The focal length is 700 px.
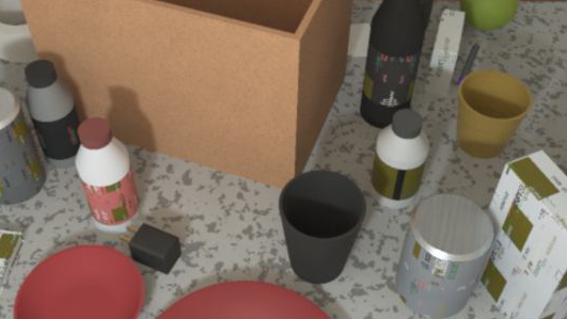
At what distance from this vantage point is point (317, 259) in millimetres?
664

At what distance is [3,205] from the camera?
2.525ft

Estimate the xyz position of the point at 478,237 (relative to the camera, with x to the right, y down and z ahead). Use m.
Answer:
(0.171, 0.068, 0.618)

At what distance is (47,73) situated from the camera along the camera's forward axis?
0.72 metres

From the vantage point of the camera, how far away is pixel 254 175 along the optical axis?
78.8 cm

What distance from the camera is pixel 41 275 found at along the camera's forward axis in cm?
69.1

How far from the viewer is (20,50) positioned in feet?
2.96

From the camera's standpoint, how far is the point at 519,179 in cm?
59.3

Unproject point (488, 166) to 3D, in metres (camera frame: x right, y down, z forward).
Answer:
(0.237, 0.008, 0.813)

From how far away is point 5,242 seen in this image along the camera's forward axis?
72.3 cm

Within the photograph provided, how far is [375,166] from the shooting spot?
0.75m
